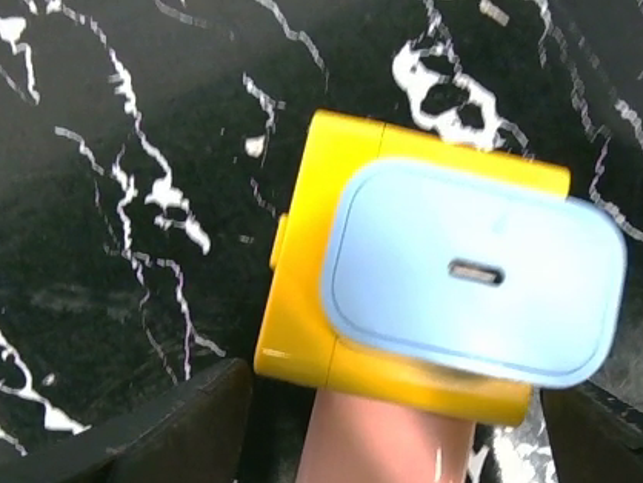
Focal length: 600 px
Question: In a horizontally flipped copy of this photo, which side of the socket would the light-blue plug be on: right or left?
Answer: Left.

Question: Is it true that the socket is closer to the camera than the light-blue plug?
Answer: No.

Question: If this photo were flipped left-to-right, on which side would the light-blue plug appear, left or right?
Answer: Left.

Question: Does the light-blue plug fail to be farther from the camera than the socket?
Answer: Yes.

